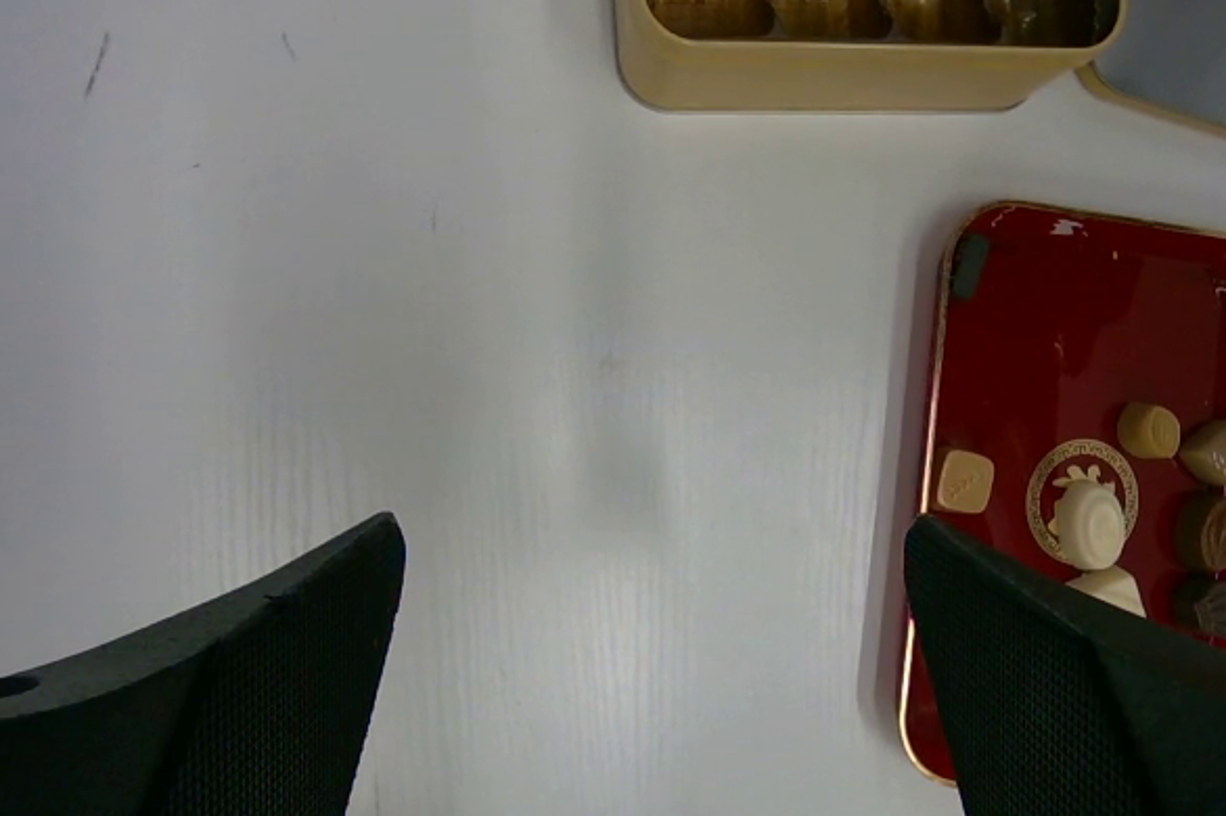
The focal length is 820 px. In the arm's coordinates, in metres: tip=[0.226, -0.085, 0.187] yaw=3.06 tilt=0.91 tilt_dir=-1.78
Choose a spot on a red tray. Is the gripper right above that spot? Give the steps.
Red tray: at (1095, 314)
Going straight down, the gripper lands at: (582, 497)
Error right in the picture: about 0.222 m
Error up in the picture: about 0.077 m
Picture right, in the arm's axes = (cos(yaw), sin(yaw)) = (cos(3.06), sin(3.06)) = (-0.997, 0.082)
Picture up, in the arm's axes = (-sin(yaw), cos(yaw)) = (-0.082, -0.997)
Move = error right * picture right + error up * picture up = 0.222 * (-0.997, 0.082) + 0.077 * (-0.082, -0.997) = (-0.228, -0.059) m
New position = tip + move = (0.226, -0.085) + (-0.228, -0.059) = (-0.002, -0.144) m
Length of the move = sqrt((-0.228)^2 + (-0.059)^2) = 0.236 m
Lined up (within 0.02 m)? 0.236 >= 0.02, so no
